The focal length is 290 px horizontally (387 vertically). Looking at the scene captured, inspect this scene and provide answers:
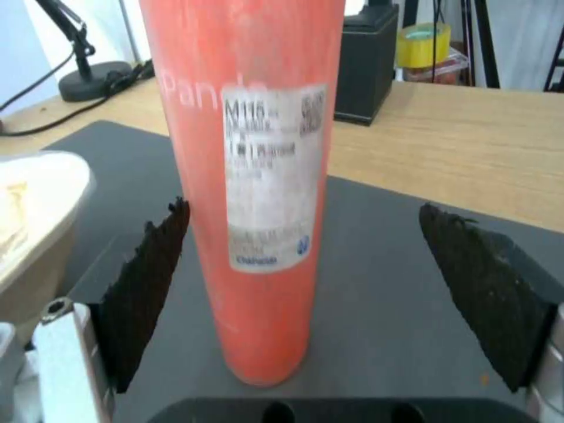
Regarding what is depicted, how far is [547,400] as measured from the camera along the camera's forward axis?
7.2 cm

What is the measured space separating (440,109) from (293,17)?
38.7 cm

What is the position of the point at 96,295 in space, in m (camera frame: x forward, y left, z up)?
(0.073, 0.048, -0.017)

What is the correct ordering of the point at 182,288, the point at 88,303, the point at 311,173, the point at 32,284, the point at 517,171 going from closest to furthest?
the point at 88,303 → the point at 311,173 → the point at 32,284 → the point at 182,288 → the point at 517,171

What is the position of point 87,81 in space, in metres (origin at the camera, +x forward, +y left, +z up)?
(0.579, 0.396, 0.198)

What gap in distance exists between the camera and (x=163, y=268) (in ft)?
0.333

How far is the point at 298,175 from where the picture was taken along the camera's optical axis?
10.6 cm

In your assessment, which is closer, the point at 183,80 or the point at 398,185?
the point at 183,80

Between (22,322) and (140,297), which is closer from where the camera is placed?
(140,297)

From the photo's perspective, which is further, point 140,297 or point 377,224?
point 377,224

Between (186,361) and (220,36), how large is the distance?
16.0cm

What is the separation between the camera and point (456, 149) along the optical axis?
320mm

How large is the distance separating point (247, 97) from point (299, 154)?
25 millimetres

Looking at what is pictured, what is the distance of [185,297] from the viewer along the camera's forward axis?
220mm

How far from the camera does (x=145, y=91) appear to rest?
0.571 metres

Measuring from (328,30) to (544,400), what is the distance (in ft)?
0.317

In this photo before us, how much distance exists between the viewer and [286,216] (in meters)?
0.112

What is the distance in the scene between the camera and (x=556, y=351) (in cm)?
7.0

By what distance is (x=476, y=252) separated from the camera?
0.093 meters

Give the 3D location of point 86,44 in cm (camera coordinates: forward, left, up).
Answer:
(58.9, 40.7, 26.0)

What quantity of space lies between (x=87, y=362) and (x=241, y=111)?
0.207 feet

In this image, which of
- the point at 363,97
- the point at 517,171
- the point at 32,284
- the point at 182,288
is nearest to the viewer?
the point at 32,284

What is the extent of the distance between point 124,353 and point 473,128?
1.324 feet
